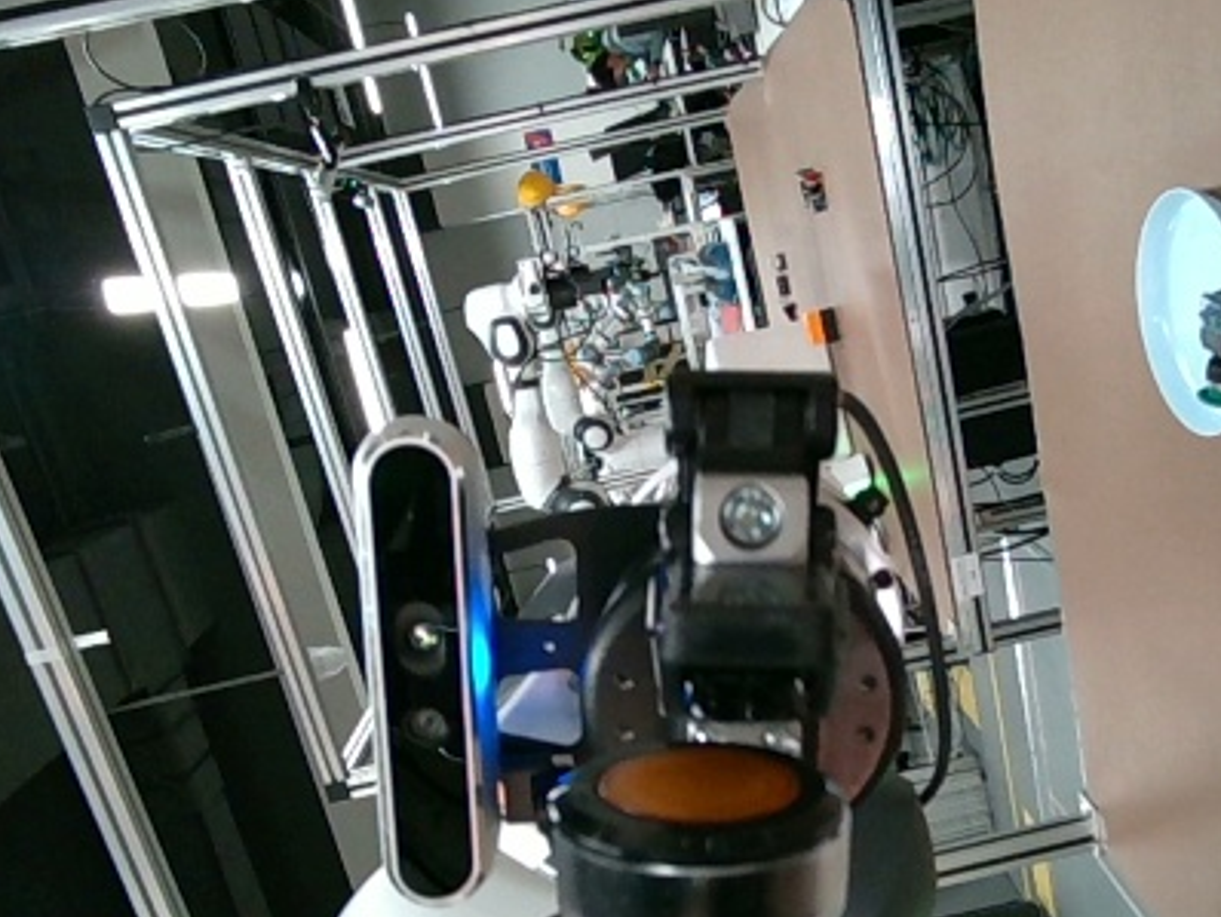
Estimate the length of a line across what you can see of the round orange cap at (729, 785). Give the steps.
Physical size ≈ 2.6 cm
Endpoints: (599, 785), (802, 785)
Size in pixels = 802 − 599 = 203 px
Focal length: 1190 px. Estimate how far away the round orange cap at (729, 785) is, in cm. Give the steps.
Depth = focal length × physical size / size in pixels = 1190 × 2.6 / 203 = 15.2 cm
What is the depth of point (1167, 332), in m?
0.953
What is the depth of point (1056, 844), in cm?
156.1
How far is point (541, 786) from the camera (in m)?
0.364
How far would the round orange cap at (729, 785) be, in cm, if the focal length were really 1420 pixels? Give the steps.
Depth = focal length × physical size / size in pixels = 1420 × 2.6 / 203 = 18.2 cm
